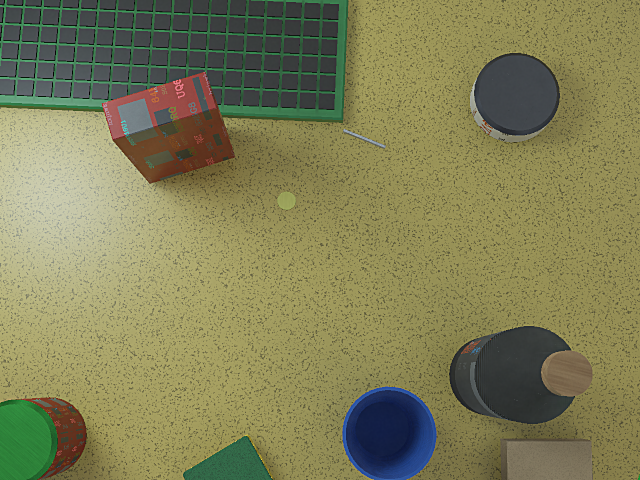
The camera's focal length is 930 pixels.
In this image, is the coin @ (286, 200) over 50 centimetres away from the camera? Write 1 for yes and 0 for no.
1

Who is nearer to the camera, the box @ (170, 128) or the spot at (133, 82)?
The box @ (170, 128).

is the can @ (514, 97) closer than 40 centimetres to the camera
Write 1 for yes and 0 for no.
0

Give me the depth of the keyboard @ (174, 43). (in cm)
94.3 centimetres.

